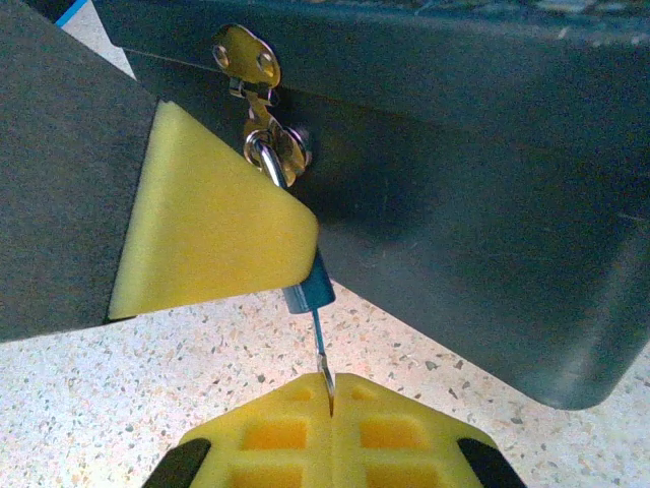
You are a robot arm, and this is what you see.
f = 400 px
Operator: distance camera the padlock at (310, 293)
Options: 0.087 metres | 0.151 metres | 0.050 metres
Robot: 0.087 metres
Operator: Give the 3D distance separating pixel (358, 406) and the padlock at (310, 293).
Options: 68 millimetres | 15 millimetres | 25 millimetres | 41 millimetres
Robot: 25 millimetres
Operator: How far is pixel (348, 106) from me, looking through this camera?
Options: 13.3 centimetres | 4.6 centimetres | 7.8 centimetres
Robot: 7.8 centimetres
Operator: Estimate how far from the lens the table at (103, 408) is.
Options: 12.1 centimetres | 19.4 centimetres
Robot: 19.4 centimetres
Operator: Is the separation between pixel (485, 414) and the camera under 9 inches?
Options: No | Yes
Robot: Yes
